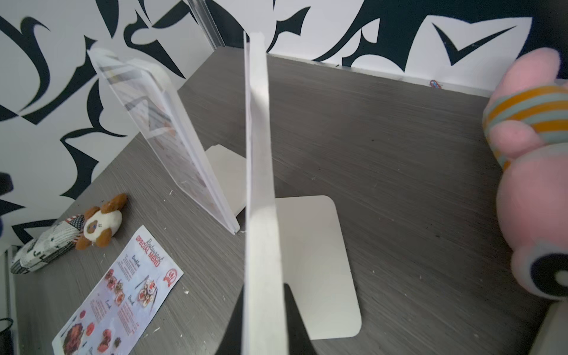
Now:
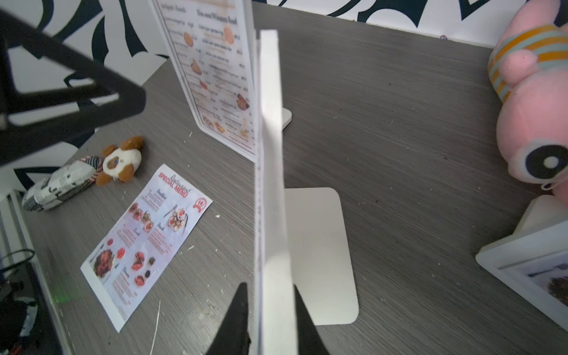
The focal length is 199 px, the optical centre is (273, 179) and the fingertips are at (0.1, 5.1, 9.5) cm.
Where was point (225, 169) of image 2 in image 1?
[199, 234]
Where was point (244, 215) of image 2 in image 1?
[213, 293]
